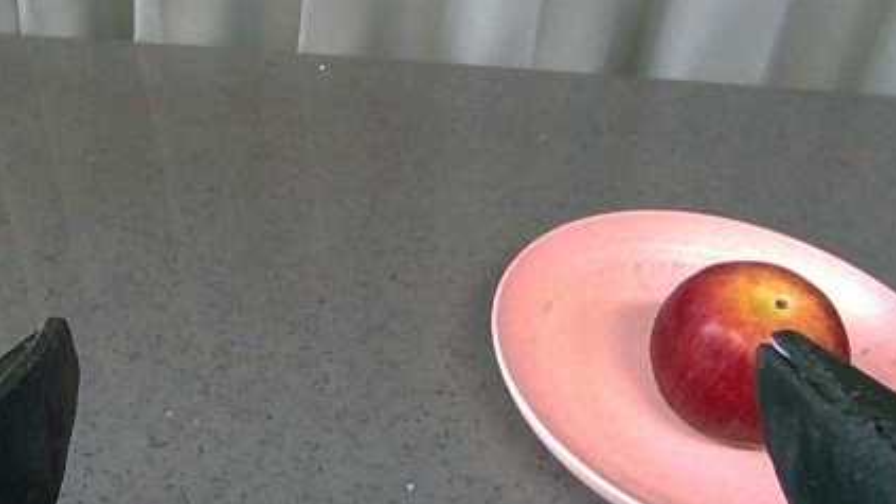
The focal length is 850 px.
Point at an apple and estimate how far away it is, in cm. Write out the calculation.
Pixel: (736, 339)
Edge pixels: (674, 411), (805, 282)
Span in pixels = √((805 − 674)² + (411 − 282)²) = 184 px
Actual span ≈ 8.1 cm
Depth = focal length × actual span ÷ span in pixels = 850 × 8.1 ÷ 184 = 37.4 cm
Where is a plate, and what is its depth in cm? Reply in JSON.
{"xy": [587, 358], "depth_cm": 42.8}
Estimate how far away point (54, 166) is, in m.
0.599
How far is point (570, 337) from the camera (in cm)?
44.1
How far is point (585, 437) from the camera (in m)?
0.385
